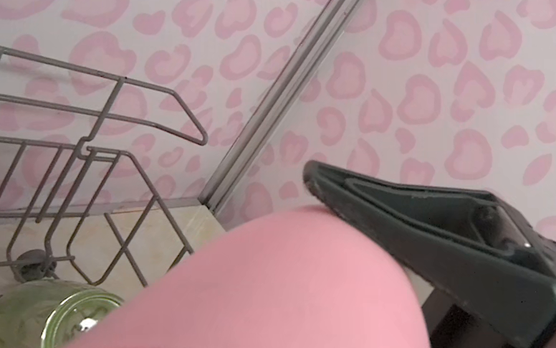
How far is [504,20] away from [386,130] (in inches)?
8.99

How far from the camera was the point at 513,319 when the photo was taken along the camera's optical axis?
0.122 meters

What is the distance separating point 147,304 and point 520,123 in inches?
25.84

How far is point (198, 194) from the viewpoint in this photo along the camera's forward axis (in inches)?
35.02

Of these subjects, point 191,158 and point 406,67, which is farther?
point 191,158

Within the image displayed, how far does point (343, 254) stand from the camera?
0.375 ft

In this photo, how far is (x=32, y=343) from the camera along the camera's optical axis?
368mm

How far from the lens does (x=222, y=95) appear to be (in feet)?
2.466

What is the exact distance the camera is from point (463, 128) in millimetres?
671

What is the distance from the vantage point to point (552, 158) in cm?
60.3

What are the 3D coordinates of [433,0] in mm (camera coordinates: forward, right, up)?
(692, 233, 243)

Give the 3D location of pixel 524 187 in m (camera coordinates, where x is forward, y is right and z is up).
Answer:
(0.625, 0.350, -0.018)

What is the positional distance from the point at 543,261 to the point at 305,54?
2.249 feet

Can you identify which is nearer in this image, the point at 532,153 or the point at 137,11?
the point at 137,11

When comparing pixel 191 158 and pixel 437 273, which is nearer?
pixel 437 273

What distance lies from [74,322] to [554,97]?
1.965 feet

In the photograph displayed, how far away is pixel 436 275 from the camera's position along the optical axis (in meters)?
0.128
